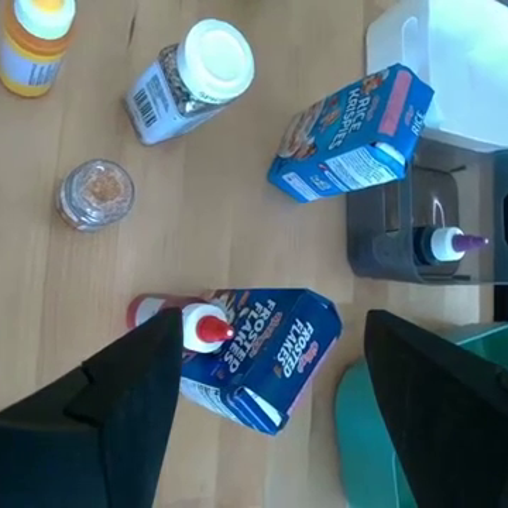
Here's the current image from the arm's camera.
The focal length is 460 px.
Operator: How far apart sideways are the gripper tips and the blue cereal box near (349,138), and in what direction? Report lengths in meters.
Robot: right: 0.068 meters
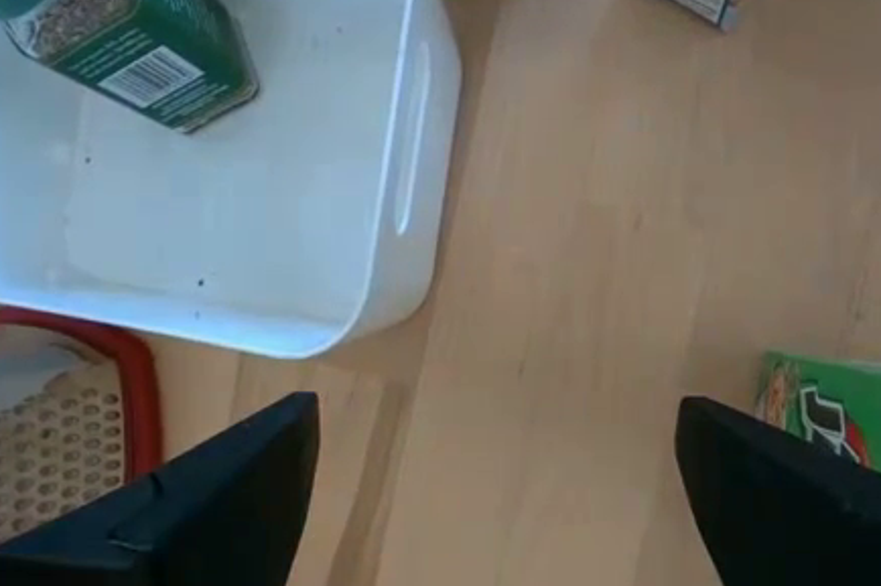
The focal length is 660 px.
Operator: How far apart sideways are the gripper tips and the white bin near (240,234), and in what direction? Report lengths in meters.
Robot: left: 0.092 meters
